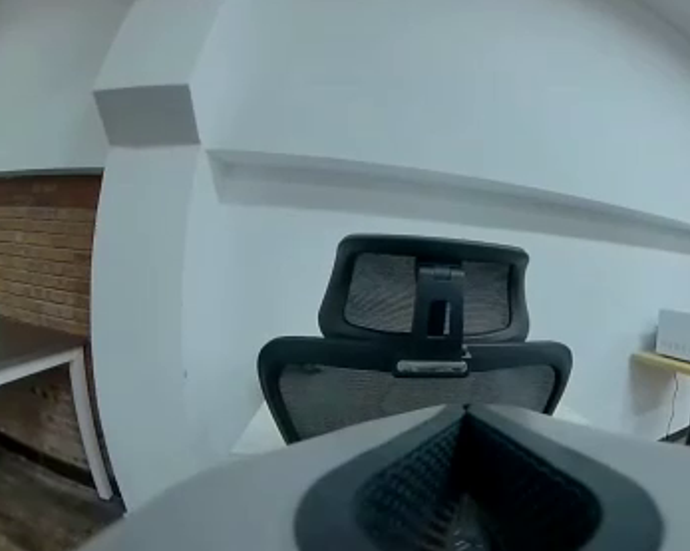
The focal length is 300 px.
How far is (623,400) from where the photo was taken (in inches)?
42.85

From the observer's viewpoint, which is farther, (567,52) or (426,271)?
(567,52)

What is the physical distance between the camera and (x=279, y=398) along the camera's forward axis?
0.476 m

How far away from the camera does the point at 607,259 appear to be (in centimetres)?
107.6

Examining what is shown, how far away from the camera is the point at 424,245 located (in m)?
0.371

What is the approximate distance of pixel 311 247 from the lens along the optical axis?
1163 mm

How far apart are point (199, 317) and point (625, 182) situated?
1890 mm

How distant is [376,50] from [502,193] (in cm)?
75.8

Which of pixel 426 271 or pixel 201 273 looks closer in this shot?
pixel 426 271

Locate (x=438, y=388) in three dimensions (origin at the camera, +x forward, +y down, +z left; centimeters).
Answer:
(41.5, 17.0, -12.9)

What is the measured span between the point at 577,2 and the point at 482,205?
1382 millimetres

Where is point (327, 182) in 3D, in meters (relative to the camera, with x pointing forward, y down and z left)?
(1.147, -0.351, 0.077)

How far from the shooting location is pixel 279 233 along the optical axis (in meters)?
1.169

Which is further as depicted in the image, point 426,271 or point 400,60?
point 400,60

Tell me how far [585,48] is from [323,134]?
4.551 ft

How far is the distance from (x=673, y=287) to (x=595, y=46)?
1489 millimetres

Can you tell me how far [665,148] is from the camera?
921 mm

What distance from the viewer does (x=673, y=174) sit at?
3.024 ft

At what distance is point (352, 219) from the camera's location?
1149 millimetres

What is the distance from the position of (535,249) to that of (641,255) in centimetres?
71.8

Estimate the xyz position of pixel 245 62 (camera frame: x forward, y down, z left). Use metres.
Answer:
(1.006, -0.753, 0.412)
